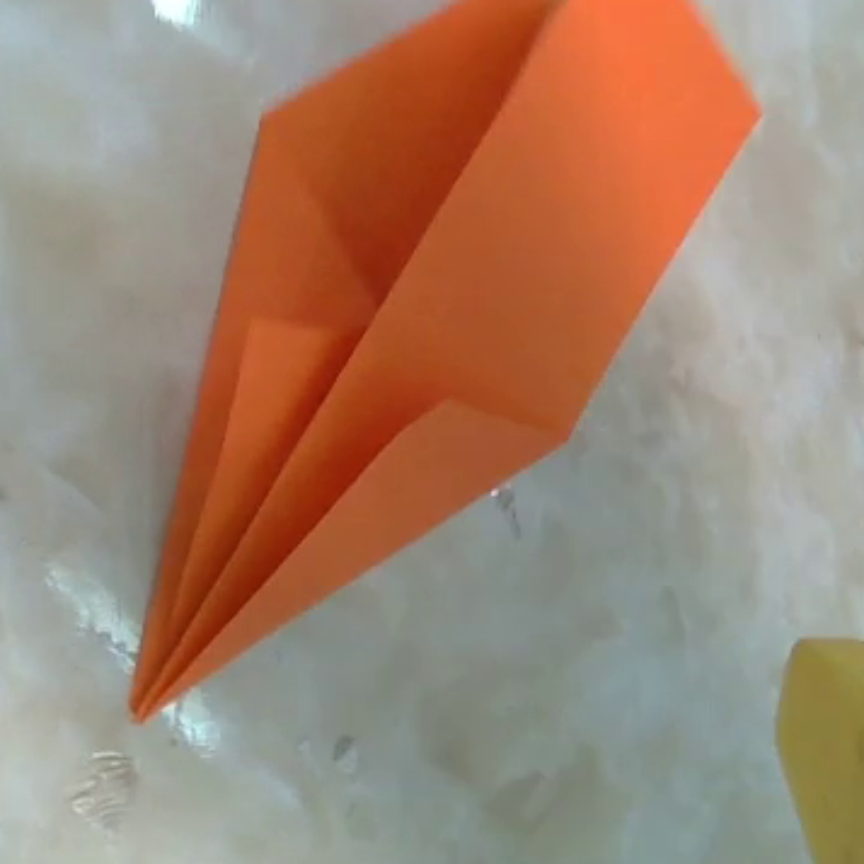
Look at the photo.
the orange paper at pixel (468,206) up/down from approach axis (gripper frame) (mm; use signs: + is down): -11
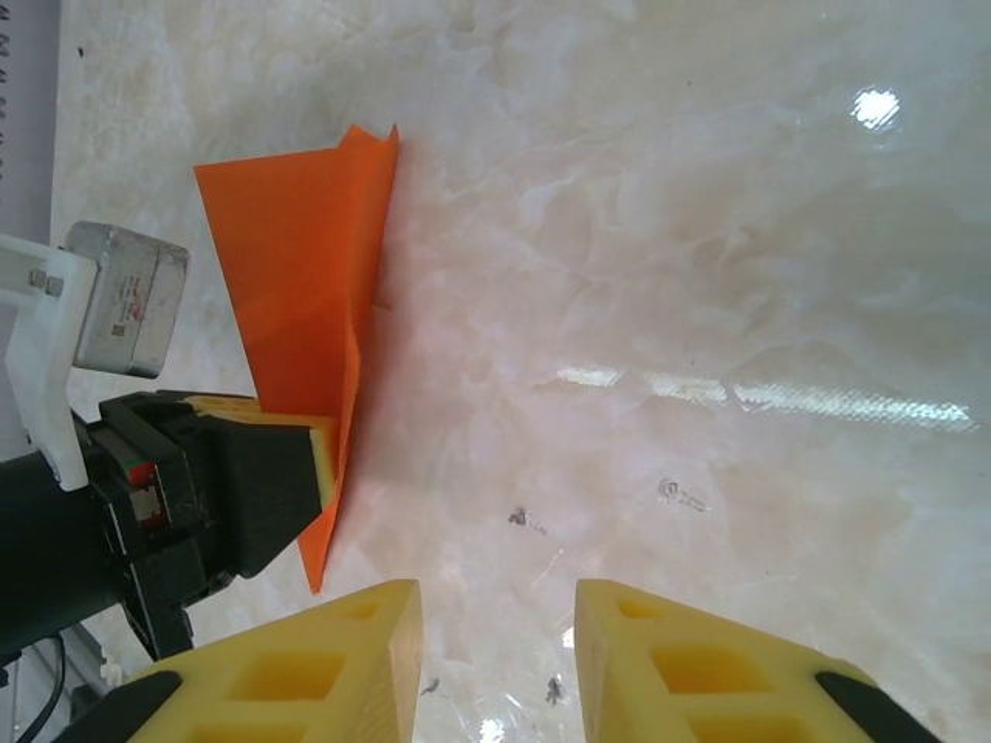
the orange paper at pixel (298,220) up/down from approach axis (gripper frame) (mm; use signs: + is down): -25
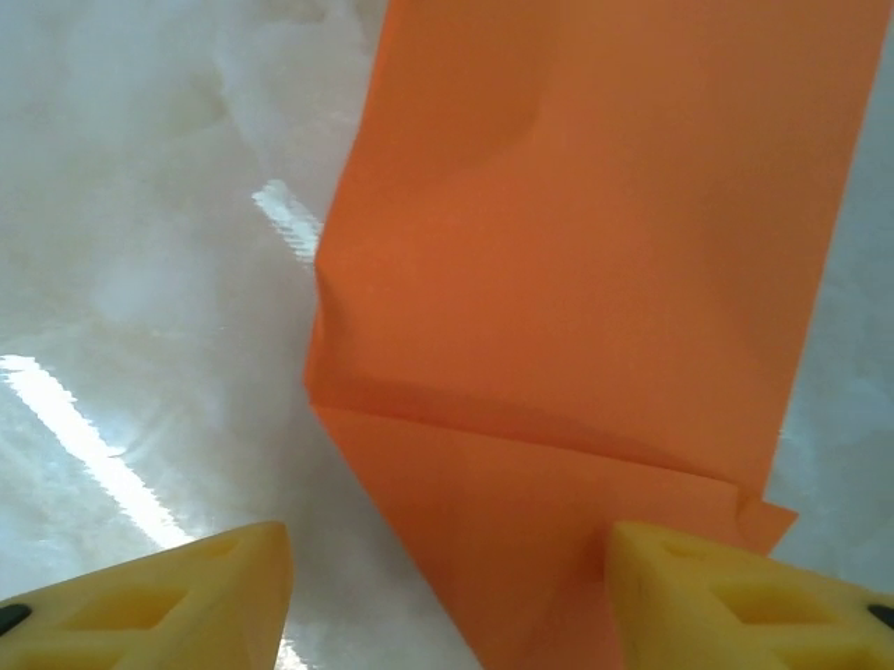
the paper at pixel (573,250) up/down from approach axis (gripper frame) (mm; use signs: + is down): -41
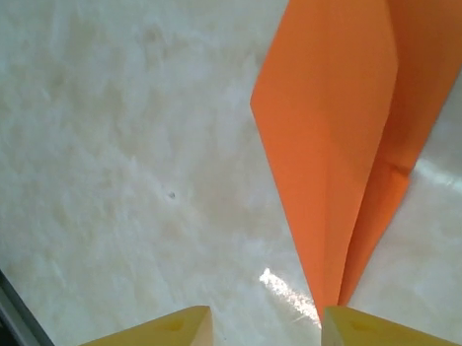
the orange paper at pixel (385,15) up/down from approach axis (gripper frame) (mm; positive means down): -63
